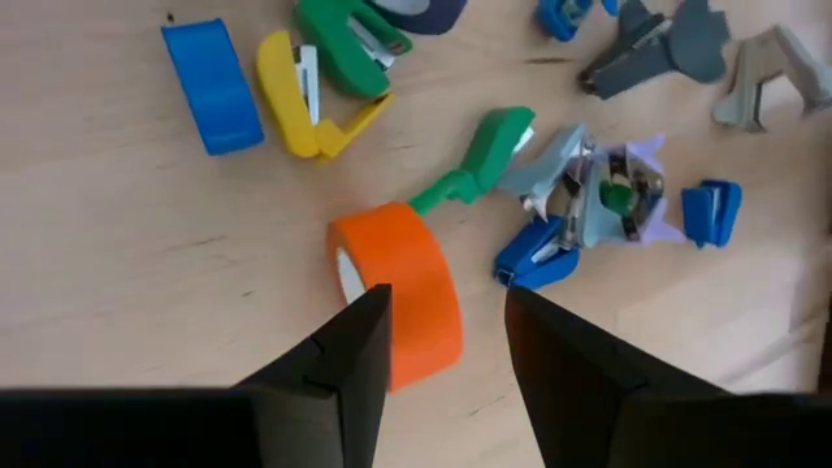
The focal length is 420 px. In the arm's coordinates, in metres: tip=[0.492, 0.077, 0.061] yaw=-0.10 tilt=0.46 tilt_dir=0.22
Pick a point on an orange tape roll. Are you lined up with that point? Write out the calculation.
Orange tape roll: pixel (382, 247)
Going straight down, the gripper lands at: (424, 285)
Error right in the picture ≈ -0.010 m
Error up in the picture ≈ 0.010 m
Picture right, in the arm's axes = (cos(yaw), sin(yaw)) = (cos(-0.10), sin(-0.10)) = (0.995, -0.100)
Picture up, in the arm's axes = (-sin(yaw), cos(yaw)) = (0.100, 0.995)
Move = error right × picture right + error up × picture up = -0.010 × (0.995, -0.100) + 0.010 × (0.100, 0.995) = (-0.009, 0.011) m
Target = tip + move = (0.492, 0.077) + (-0.009, 0.011) = (0.483, 0.088) m
Distance to move = √((-0.009)² + 0.011²) = 0.014 m
Lined up (within 0.02 m)? 0.014 < 0.02, so yes
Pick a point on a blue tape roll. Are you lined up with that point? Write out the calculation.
Blue tape roll: pixel (200, 50)
Going straight down, the gripper lands at: (424, 285)
Error right in the picture ≈ -0.054 m
Error up in the picture ≈ 0.067 m
Picture right, in the arm's axes = (cos(yaw), sin(yaw)) = (cos(-0.10), sin(-0.10)) = (0.995, -0.100)
Picture up, in the arm's axes = (-sin(yaw), cos(yaw)) = (0.100, 0.995)
Move = error right × picture right + error up × picture up = -0.054 × (0.995, -0.100) + 0.067 × (0.100, 0.995) = (-0.047, 0.072) m
Target = tip + move = (0.492, 0.077) + (-0.047, 0.072) = (0.445, 0.149) m
Distance to move = √((-0.047)² + 0.072²) = 0.086 m
Lined up (within 0.02 m)? 0.086 ≥ 0.02, so no
